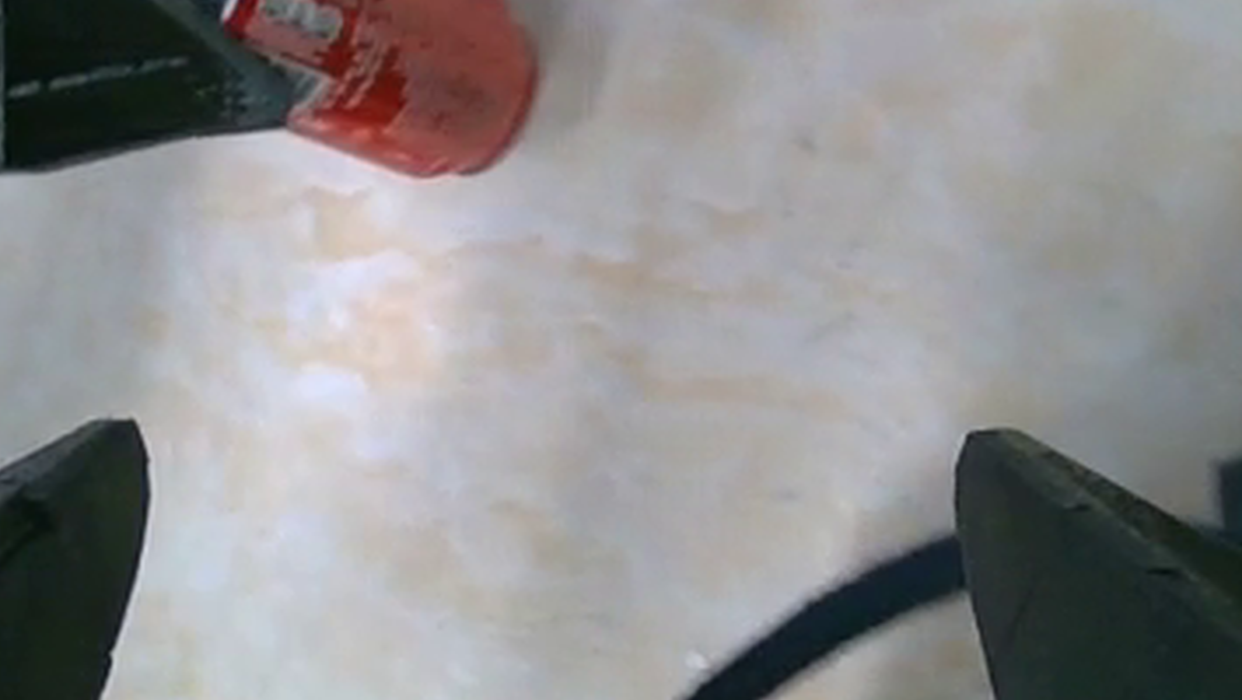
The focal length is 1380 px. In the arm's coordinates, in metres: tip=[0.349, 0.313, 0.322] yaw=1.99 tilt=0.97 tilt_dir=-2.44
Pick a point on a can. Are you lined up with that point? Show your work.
Can: at (414, 61)
Where the gripper would land if lowered vertically: (928, 346)
Offset right in the image ~ -0.138 m
Offset up in the image ~ 0.086 m
Image right, in the arm's axes = (cos(yaw), sin(yaw)) = (cos(1.99), sin(1.99)) = (-0.407, 0.913)
Image up, in the arm's axes = (-sin(yaw), cos(yaw)) = (-0.913, -0.407)
Move = offset right * image right + offset up * image up = -0.138 * (-0.407, 0.913) + 0.086 * (-0.913, -0.407) = (-0.022, -0.161) m
New position = tip + move = (0.349, 0.313) + (-0.022, -0.161) = (0.327, 0.152) m
Length of the move = sqrt((-0.022)**2 + (-0.161)**2) = 0.162 m
Lined up (within 0.02 m)? 0.162 >= 0.02, so no
